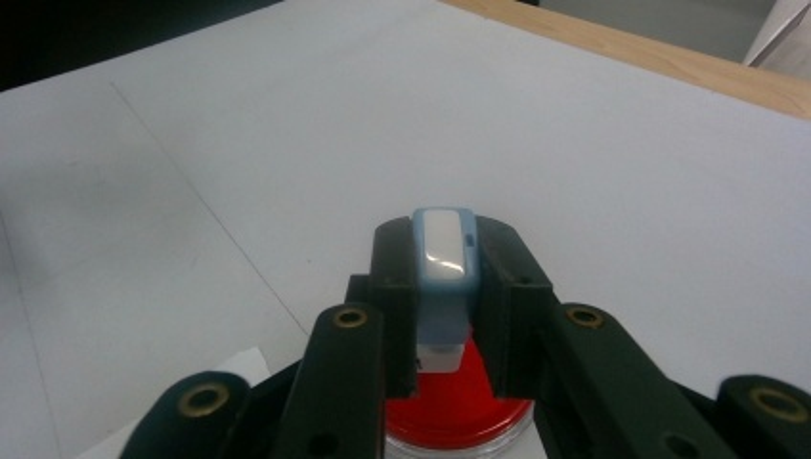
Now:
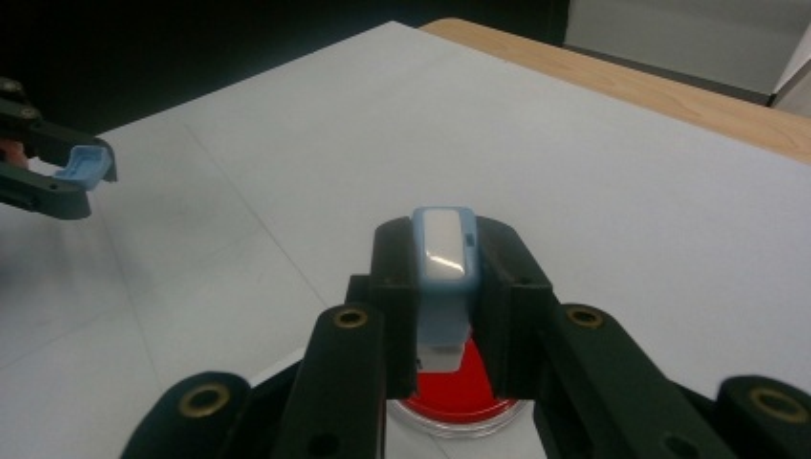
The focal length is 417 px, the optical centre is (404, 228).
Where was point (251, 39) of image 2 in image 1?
out of view
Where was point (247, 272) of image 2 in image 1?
[178, 256]
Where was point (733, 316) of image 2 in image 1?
[767, 299]
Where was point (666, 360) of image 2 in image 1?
[696, 355]
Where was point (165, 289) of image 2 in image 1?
[69, 279]
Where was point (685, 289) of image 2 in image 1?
[708, 269]
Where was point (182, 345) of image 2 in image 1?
[87, 350]
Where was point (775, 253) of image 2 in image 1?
[804, 225]
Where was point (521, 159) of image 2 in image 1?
[508, 122]
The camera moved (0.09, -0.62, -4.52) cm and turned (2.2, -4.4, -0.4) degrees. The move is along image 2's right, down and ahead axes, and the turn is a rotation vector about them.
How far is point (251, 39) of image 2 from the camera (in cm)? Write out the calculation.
Match in image 1: out of view, so can't triangulate
Depth ≈ 52.5 cm
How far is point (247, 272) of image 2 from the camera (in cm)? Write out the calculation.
Match in image 1: (178, 256)
Lens distortion: small
With the camera's turn undone = (178, 256) rotated by (-2.2, 4.4, 0.4) degrees = (217, 269)
Shift in x = 217 − 247 = -30 px
Pixels from centre = 217 − 404 = -187 px
Depth = (focal length × move right − pixels from centre × move ahead) ÷ shift = (417 × 0.09 − (-187) × (-4.52)) ÷ (-30) = (37.53 − 845.24) ÷ (-30) = -807.71 ÷ (-30) = 26.9 cm
